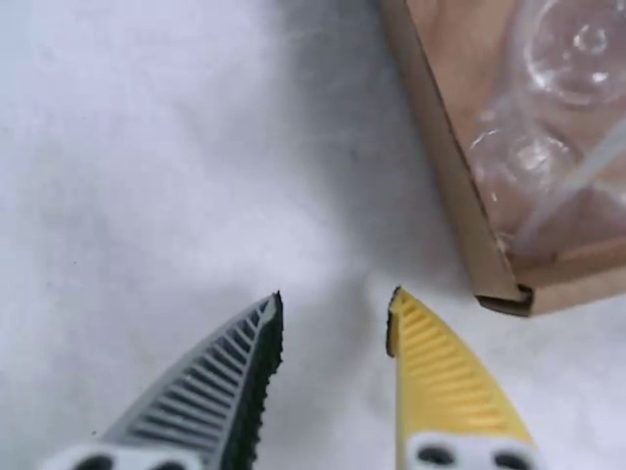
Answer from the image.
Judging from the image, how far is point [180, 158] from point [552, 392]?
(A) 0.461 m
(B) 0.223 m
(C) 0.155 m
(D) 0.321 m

C

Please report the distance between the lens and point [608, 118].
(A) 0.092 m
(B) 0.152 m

B

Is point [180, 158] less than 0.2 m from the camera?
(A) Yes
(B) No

A

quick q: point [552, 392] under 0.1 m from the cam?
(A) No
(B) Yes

A

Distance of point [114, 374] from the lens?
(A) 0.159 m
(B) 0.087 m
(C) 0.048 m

A

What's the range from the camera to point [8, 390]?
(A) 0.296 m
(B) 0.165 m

B

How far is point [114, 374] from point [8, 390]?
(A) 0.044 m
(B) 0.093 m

A

